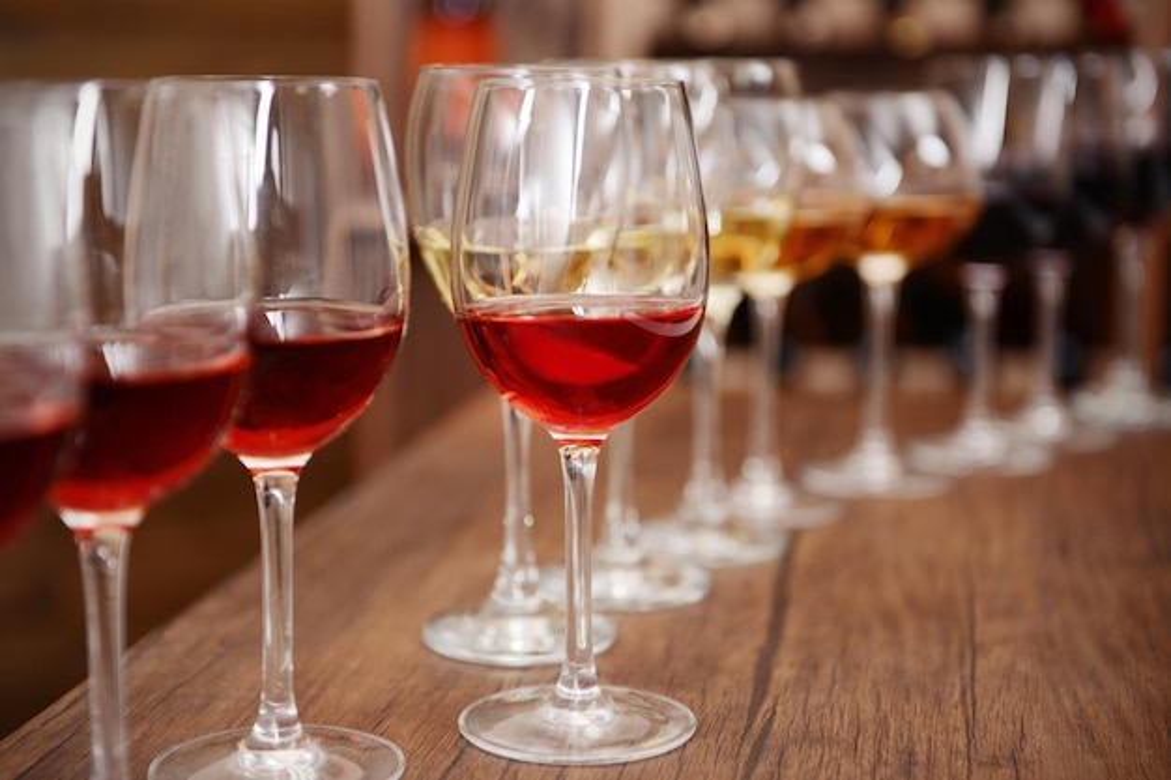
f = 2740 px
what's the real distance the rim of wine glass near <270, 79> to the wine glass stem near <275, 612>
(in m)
It comes to 0.157 m.
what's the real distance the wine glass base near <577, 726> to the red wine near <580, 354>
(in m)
It comes to 0.117 m.
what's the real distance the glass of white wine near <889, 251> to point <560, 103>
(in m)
It comes to 0.513 m.
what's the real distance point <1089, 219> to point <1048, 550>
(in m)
It comes to 0.384 m.
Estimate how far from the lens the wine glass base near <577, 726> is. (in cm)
Roughly 84.8 cm from the viewpoint.
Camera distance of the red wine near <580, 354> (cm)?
The camera is 82.8 cm from the red wine near <580, 354>.
